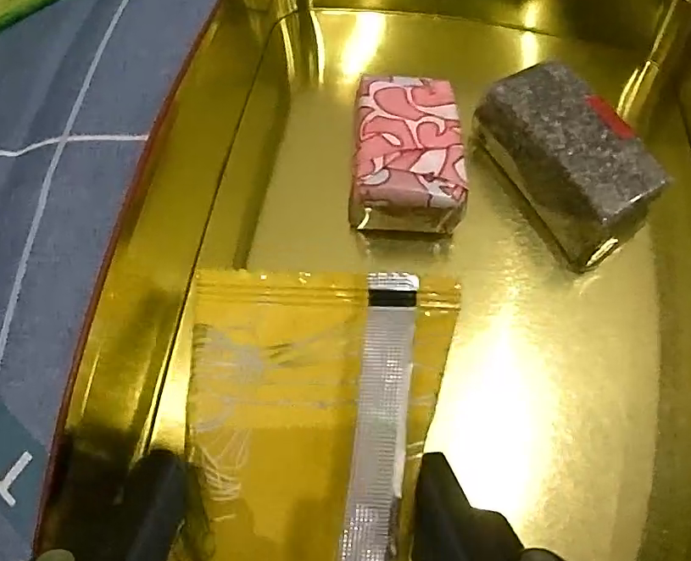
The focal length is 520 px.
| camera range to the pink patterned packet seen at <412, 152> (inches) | 5.7 |
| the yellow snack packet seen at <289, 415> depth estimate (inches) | 4.6 |
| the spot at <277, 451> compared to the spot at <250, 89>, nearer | spot at <277, 451> |
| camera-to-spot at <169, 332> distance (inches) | 5.5 |
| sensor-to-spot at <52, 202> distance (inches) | 6.8 |
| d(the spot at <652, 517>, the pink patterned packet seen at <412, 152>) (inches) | 5.0 |
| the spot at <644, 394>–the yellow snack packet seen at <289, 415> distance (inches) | 4.2 |
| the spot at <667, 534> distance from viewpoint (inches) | 4.7 |
